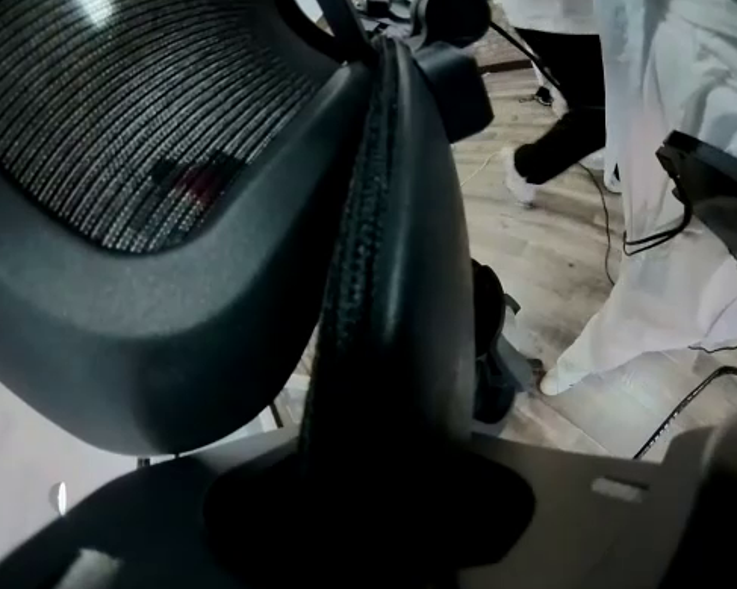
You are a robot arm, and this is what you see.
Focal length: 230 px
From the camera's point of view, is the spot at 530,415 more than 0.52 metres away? Yes
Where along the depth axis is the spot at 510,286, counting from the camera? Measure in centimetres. The camera is 97.6 centimetres from the spot at 510,286.
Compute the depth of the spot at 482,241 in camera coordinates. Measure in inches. It's about 46.2 inches away.
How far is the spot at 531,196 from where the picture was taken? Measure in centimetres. Maybe 106.6 centimetres.
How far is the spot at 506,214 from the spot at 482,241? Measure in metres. Estimated: 0.220 metres.
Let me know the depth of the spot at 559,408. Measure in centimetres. Looks like 65.2 centimetres.
